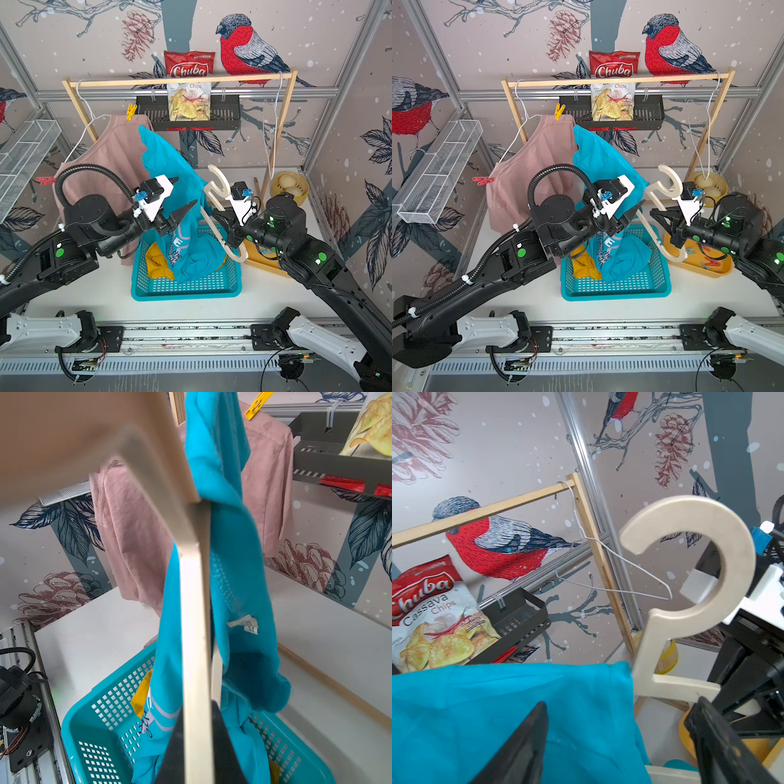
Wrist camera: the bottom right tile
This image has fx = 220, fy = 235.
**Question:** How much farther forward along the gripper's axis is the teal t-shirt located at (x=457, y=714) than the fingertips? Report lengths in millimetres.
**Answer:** 27mm

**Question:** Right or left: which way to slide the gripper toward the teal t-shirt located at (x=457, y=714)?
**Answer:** left

